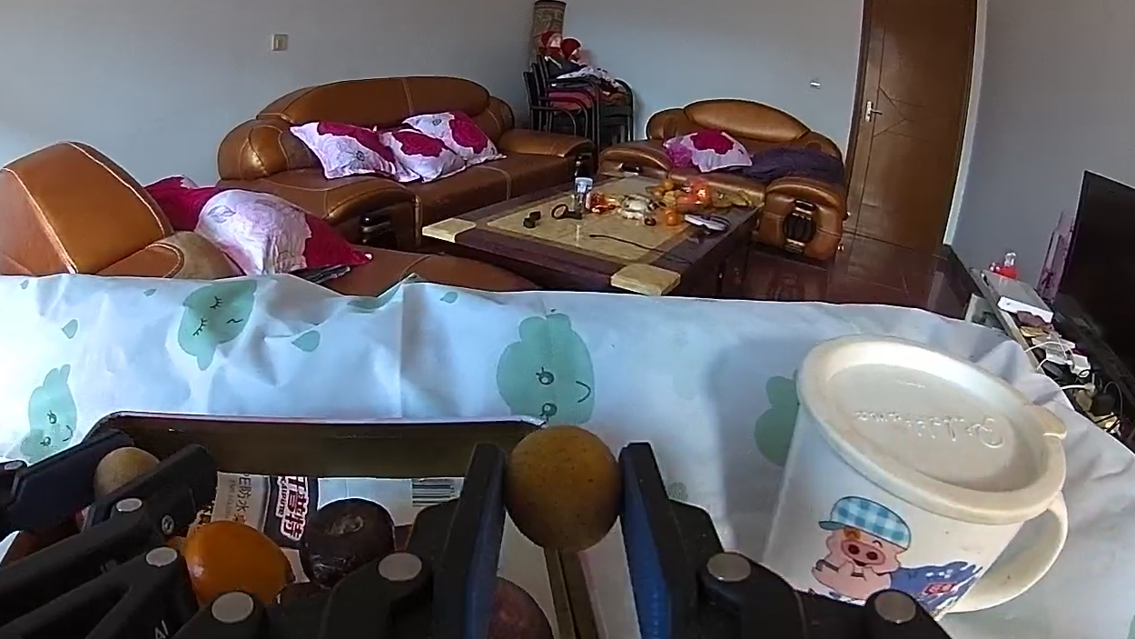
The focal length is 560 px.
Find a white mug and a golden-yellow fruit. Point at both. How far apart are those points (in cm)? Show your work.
White mug: at (921, 475), depth ≈ 11.4 cm
Golden-yellow fruit: at (562, 484), depth ≈ 10.6 cm
Gap across the image ≈ 9.1 cm
Depth gap = 11.4 − 10.6 = 0.8 cm
Straight-line distance = √(gap across the image² + depth gap²) = √(9.1² + 0.8²) = 9.1 cm
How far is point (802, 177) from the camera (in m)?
3.017
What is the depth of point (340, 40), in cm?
268.9
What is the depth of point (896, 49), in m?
3.191
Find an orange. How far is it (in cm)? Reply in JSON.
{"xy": [230, 557], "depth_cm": 15.1}
